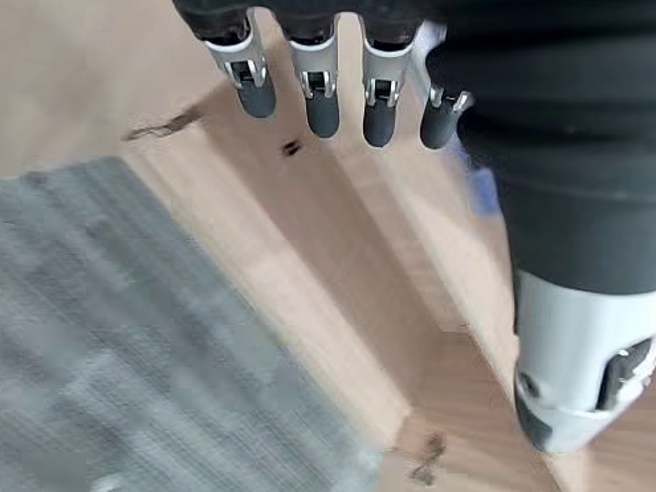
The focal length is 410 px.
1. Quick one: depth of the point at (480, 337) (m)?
0.51
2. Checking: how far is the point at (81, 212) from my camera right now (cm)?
62
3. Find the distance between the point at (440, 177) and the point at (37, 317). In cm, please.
55
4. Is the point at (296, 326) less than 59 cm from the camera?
No.
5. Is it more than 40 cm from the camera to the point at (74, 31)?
No.
